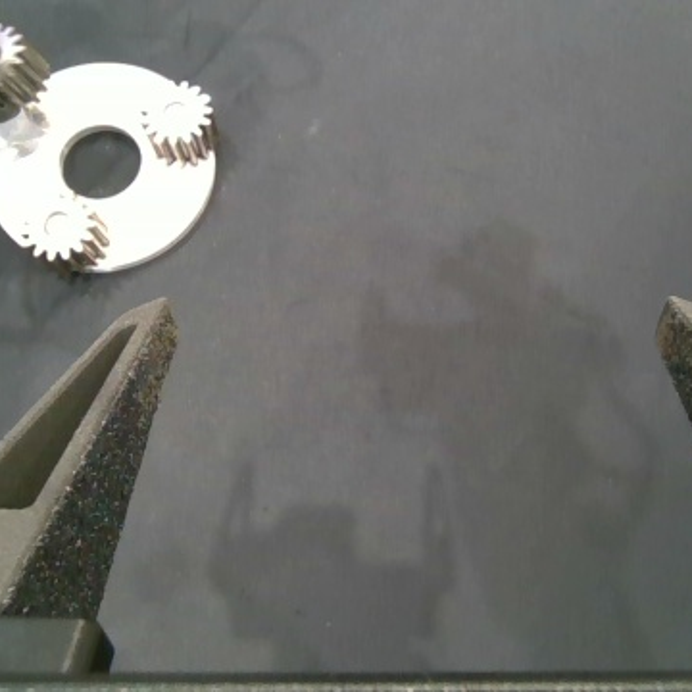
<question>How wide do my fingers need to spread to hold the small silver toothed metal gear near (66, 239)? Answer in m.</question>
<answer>0.044 metres</answer>
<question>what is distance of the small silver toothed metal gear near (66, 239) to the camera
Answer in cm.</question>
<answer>36.5 centimetres</answer>
